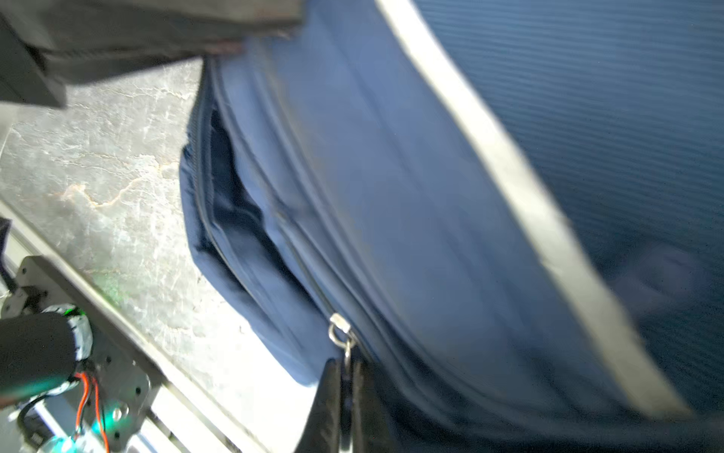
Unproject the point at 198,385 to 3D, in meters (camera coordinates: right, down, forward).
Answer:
(-0.121, 0.121, 0.205)

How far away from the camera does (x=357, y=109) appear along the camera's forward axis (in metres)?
0.07

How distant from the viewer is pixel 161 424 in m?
0.21

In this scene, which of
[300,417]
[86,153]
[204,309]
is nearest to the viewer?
[300,417]

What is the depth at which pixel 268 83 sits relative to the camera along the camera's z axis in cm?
7.4

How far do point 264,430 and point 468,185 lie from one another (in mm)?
216

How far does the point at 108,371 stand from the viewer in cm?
21.6

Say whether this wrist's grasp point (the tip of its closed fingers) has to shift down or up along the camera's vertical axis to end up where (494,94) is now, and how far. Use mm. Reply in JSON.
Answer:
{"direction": "up", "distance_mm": 82}

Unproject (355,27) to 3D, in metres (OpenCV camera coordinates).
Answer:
(0.002, -0.050, 0.069)

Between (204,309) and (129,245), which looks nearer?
(204,309)

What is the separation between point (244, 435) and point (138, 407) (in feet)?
0.31

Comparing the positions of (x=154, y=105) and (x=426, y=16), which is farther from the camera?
(x=154, y=105)

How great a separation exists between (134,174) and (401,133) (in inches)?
10.89

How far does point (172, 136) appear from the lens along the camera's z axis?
0.758ft

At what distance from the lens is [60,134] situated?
269 mm

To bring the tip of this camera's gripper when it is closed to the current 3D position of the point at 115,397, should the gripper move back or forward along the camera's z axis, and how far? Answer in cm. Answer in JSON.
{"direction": "forward", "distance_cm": 11.7}

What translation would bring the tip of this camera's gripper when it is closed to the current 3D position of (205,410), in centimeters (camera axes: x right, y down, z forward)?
(-11.2, 8.7, 10.7)

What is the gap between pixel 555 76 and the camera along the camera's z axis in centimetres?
6.1

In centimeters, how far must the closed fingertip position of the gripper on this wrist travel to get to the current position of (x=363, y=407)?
2.6

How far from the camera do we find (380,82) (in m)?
0.07

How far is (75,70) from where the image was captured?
6.3 cm

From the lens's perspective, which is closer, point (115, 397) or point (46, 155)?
point (115, 397)

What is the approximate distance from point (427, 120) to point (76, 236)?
348 mm

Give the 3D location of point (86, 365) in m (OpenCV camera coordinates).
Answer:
(-0.228, 0.114, 0.220)

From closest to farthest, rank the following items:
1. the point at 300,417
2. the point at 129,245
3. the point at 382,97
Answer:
the point at 382,97 < the point at 300,417 < the point at 129,245

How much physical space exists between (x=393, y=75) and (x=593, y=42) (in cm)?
4.6

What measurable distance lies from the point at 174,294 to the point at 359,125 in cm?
22.7
